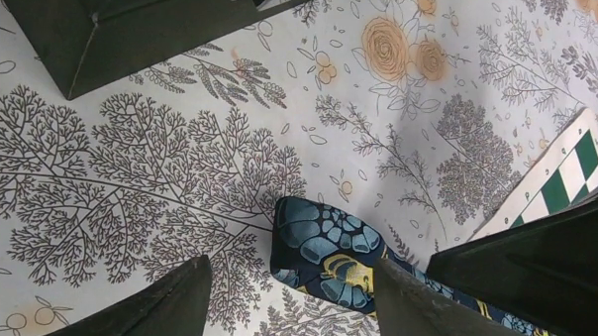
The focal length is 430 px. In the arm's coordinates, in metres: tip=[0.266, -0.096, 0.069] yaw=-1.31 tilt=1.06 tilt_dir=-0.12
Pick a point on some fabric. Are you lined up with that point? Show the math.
Fabric: at (379, 104)
Spot straight below the gripper: (220, 261)
Gap right in the picture ≈ 0.101 m
Gap up in the picture ≈ 0.091 m
Picture right, in the arm's axes = (cos(yaw), sin(yaw)) = (cos(-1.31), sin(-1.31)) = (0.258, -0.966)
Picture up, in the arm's axes = (-sin(yaw), cos(yaw)) = (0.966, 0.258)
Move = gap right × picture right + gap up × picture up = 0.101 × (0.258, -0.966) + 0.091 × (0.966, 0.258) = (0.114, -0.074) m
Goal = tip + move = (0.266, -0.096) + (0.114, -0.074) = (0.380, -0.170) m
Length of the move = √(0.114² + (-0.074)²) = 0.136 m
Lined up (within 0.02 m)? 0.136 ≥ 0.02, so no
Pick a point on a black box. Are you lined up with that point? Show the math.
Black box: at (109, 21)
Spot straight below the gripper: (220, 261)
Gap right in the picture ≈ -0.064 m
Gap up in the picture ≈ 0.064 m
Picture right, in the arm's axes = (cos(yaw), sin(yaw)) = (cos(-1.31), sin(-1.31)) = (0.258, -0.966)
Picture up, in the arm's axes = (-sin(yaw), cos(yaw)) = (0.966, 0.258)
Move = gap right × picture right + gap up × picture up = -0.064 × (0.258, -0.966) + 0.064 × (0.966, 0.258) = (0.045, 0.078) m
Goal = tip + move = (0.266, -0.096) + (0.045, 0.078) = (0.311, -0.018) m
Length of the move = √(0.045² + 0.078²) = 0.090 m
Lined up (within 0.02 m)? 0.090 ≥ 0.02, so no
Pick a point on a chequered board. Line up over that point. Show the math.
Chequered board: at (569, 171)
Spot straight below the gripper: (220, 261)
Gap right in the picture ≈ 0.333 m
Gap up in the picture ≈ 0.072 m
Picture right, in the arm's axes = (cos(yaw), sin(yaw)) = (cos(-1.31), sin(-1.31)) = (0.258, -0.966)
Picture up, in the arm's axes = (-sin(yaw), cos(yaw)) = (0.966, 0.258)
Move = gap right × picture right + gap up × picture up = 0.333 × (0.258, -0.966) + 0.072 × (0.966, 0.258) = (0.155, -0.303) m
Goal = tip + move = (0.266, -0.096) + (0.155, -0.303) = (0.421, -0.399) m
Length of the move = √(0.155² + (-0.303)²) = 0.340 m
Lined up before the move (within 0.02 m)? 0.340 ≥ 0.02, so no
